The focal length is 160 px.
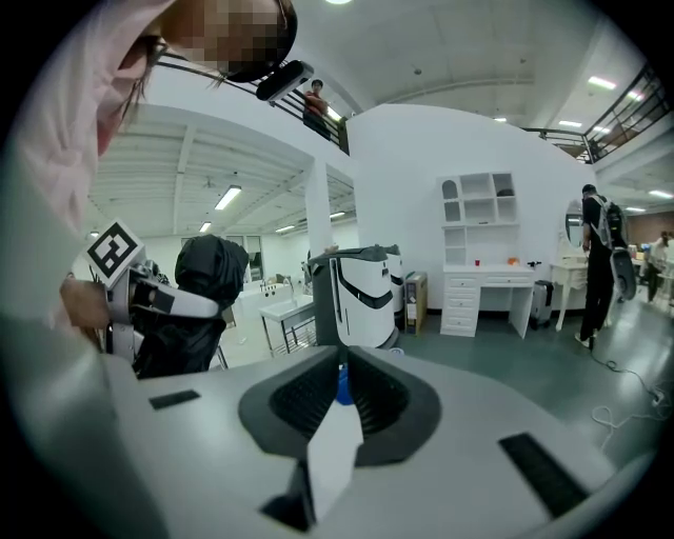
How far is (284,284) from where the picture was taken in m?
4.348

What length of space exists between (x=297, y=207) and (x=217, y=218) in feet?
7.930

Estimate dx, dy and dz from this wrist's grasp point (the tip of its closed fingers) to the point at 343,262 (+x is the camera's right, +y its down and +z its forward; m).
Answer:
(0.018, -0.089, 1.129)

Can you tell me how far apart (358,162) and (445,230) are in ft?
6.023

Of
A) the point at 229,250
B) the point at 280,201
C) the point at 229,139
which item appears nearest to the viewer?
the point at 229,250

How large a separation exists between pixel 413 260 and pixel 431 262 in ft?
0.835

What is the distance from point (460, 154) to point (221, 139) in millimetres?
3015

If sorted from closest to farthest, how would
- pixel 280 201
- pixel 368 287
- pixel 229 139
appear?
pixel 368 287, pixel 229 139, pixel 280 201

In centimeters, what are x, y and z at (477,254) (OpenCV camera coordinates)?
(167.4, -16.1, 162.5)

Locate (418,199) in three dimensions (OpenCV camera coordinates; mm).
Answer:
(1067, -951, 2014)

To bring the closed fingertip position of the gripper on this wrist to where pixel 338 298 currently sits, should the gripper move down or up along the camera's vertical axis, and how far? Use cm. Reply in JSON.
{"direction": "down", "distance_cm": 20.2}

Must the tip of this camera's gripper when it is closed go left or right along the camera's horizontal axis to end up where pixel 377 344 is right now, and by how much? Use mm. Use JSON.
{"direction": "right", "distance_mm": 295}

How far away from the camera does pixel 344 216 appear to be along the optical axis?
5.014m

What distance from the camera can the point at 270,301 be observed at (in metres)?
3.793

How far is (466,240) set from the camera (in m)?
1.602

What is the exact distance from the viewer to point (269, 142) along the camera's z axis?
1.367m

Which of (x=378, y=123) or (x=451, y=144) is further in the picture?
(x=378, y=123)

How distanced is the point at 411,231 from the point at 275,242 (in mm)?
4771

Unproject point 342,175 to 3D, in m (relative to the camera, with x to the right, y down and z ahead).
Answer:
(0.006, -1.500, 2.387)

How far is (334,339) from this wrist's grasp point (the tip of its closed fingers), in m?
1.391

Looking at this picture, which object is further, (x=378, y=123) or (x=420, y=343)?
(x=378, y=123)

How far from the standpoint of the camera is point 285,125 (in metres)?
1.416

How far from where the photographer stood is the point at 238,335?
2.540 metres

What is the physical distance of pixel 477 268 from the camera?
1.420 m

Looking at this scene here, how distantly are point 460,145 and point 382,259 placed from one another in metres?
2.021

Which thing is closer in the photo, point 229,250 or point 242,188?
point 229,250

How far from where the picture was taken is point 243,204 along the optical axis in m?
3.429
